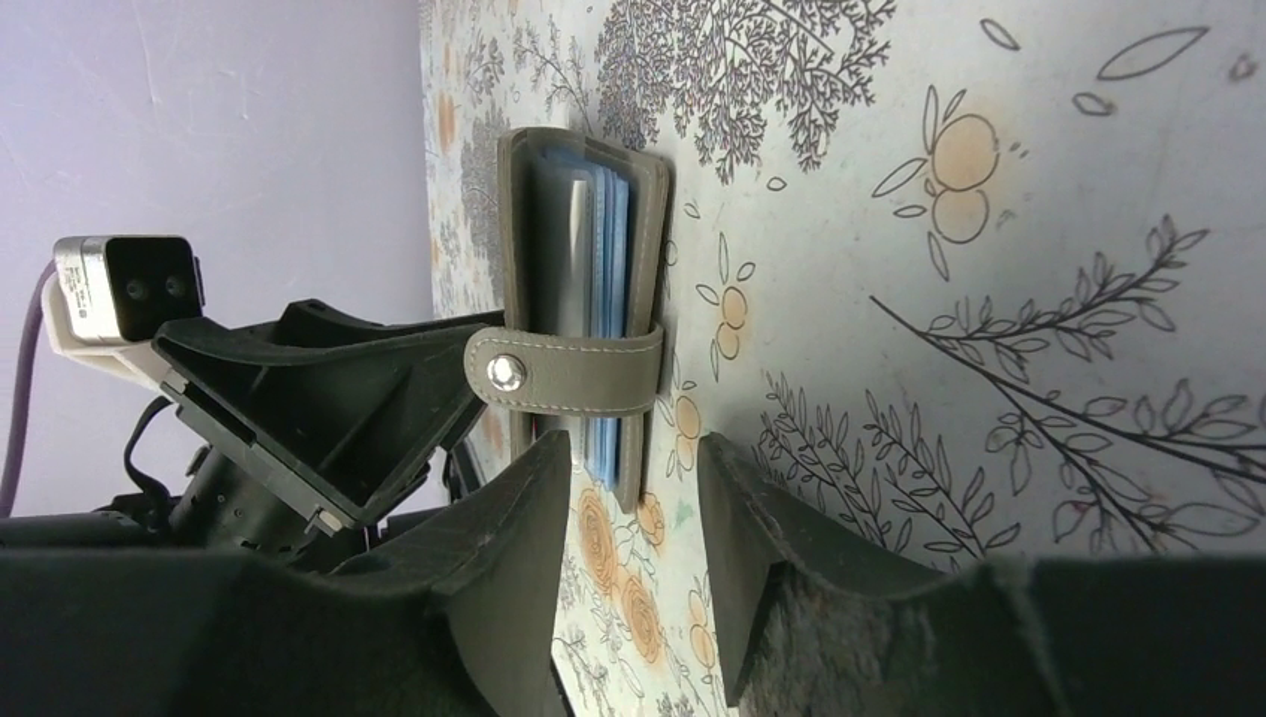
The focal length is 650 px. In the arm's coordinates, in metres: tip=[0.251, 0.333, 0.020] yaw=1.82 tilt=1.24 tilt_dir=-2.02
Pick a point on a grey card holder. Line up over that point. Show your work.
Grey card holder: pixel (542, 374)
Spot straight below the gripper: (703, 434)
Error right in the picture ≈ -0.017 m
Error up in the picture ≈ 0.016 m
Picture right, in the arm's axes = (cos(yaw), sin(yaw)) = (cos(1.82), sin(1.82)) = (-0.247, 0.969)
Picture up, in the arm's axes = (-sin(yaw), cos(yaw)) = (-0.969, -0.247)
Move = error right × picture right + error up × picture up = -0.017 × (-0.247, 0.969) + 0.016 × (-0.969, -0.247) = (-0.011, -0.020) m
Goal = tip + move = (0.251, 0.333) + (-0.011, -0.020) = (0.240, 0.313) m
Distance to move = √((-0.011)² + (-0.020)²) = 0.023 m
Lined up to begin with (within 0.02 m)? 0.023 ≥ 0.02, so no
